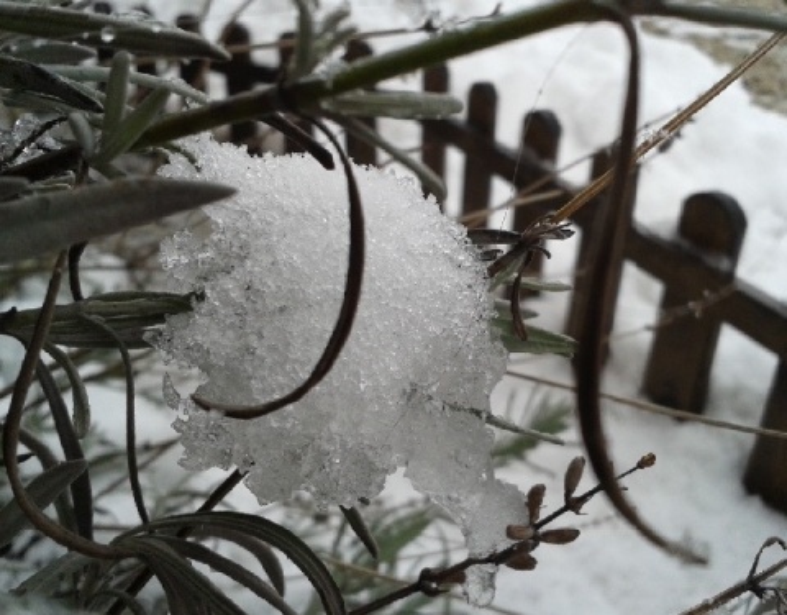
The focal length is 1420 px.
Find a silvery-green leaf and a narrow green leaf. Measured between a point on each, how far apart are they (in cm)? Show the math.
Silvery-green leaf: at (131, 77), depth: about 21.3 cm
Narrow green leaf: at (69, 451), depth: about 22.8 cm
Gap in the image plane: about 5.9 cm
Depth gap = 22.8 - 21.3 = 1.5 cm
Straight-line distance = sqrt(gap in the image plane^2 + depth gap^2) = sqrt(5.9^2 + 1.5^2) = 6.1 cm
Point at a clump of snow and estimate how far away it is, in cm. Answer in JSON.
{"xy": [376, 364], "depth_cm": 21.3}
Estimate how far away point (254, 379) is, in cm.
20.7
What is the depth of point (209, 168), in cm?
22.2
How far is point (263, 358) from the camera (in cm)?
20.9
